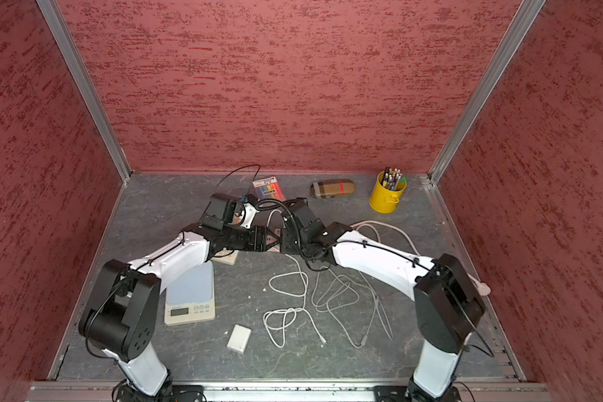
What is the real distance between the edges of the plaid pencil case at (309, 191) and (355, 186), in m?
0.18
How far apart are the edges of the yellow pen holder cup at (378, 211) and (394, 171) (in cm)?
17.6
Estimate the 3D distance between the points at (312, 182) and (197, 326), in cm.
62.2
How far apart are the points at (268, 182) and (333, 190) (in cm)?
23.7
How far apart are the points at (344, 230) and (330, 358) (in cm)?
37.9
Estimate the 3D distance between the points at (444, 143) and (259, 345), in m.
0.94
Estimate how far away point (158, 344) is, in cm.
84.1
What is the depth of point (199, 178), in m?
1.22
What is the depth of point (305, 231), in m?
0.70
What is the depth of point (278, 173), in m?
1.26
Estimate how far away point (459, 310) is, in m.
0.50
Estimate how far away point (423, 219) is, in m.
1.11
